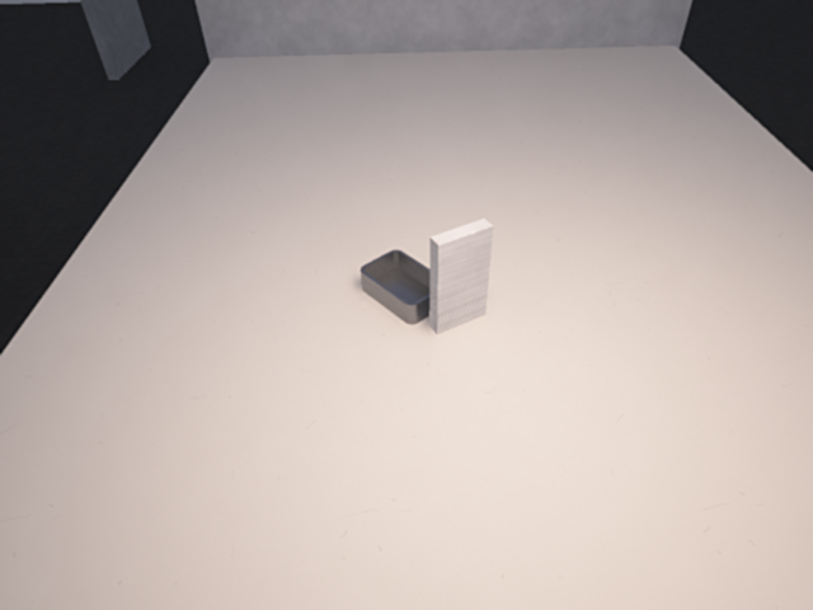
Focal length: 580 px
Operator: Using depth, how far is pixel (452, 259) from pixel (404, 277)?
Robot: 5.9 inches
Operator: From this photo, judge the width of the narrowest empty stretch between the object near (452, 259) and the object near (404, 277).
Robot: 0.6 inches
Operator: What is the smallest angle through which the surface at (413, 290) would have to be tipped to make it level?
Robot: 0°
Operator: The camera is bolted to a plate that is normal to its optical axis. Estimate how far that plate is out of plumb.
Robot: 41°
